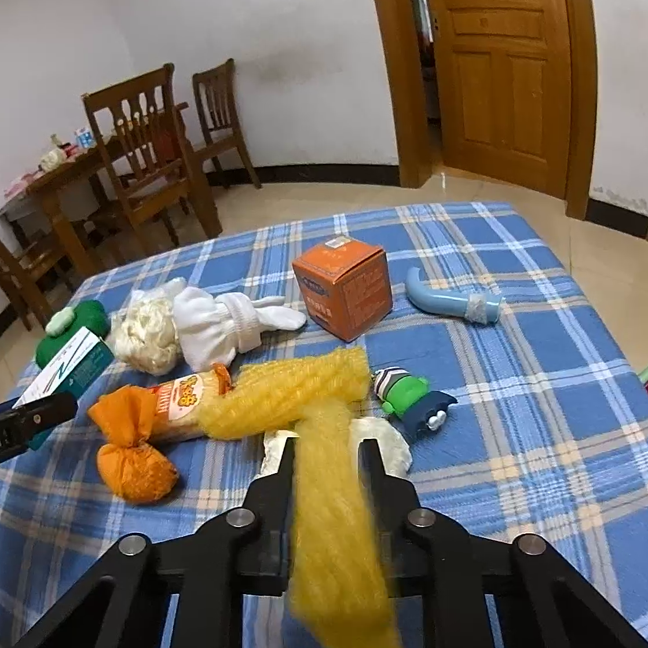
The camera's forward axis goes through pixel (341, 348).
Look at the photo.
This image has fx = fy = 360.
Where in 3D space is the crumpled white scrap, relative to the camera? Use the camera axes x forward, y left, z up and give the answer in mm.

(148, -23, -36)

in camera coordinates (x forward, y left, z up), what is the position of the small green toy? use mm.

(174, -38, -23)

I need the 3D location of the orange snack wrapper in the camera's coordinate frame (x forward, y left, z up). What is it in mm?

(194, 86, -28)

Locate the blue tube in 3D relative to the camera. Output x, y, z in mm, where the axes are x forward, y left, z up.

(222, -77, 34)

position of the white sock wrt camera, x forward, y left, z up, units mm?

(215, 71, 19)

